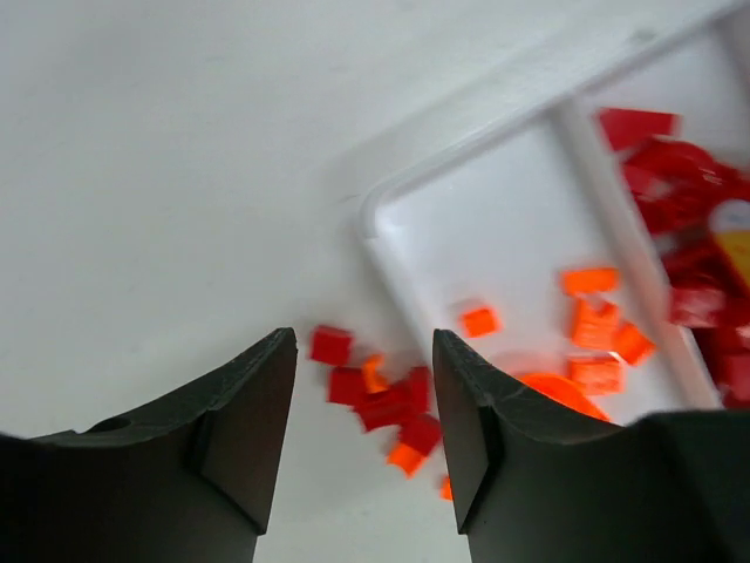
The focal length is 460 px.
Starting at the small orange lego at pixel x=634, y=346 in the picture, which direction, right or left, leads horizontally to the small orange brick at pixel x=481, y=321?
Answer:
left
Does the small orange lego at pixel x=634, y=346 sit sideways between the small orange brick at pixel x=481, y=321 and the image's left edge?
Answer:
no
